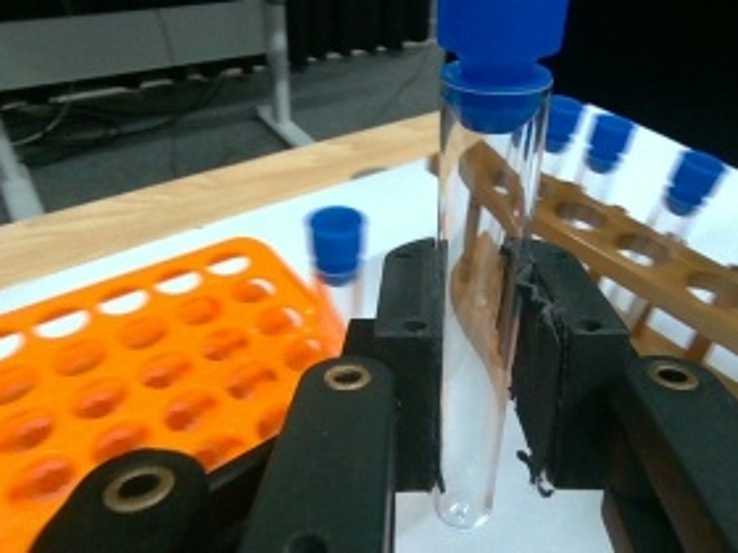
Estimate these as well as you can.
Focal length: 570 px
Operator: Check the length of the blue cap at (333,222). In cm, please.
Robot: My estimate is 2.3 centimeters.
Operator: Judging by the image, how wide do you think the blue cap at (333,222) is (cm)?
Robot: About 1.5 centimeters.
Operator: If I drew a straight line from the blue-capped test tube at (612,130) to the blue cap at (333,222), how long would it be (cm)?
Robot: Straight line: 11.9 centimeters.
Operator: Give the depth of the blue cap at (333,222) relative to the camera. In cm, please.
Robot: The camera is 16.2 centimeters from the blue cap at (333,222).
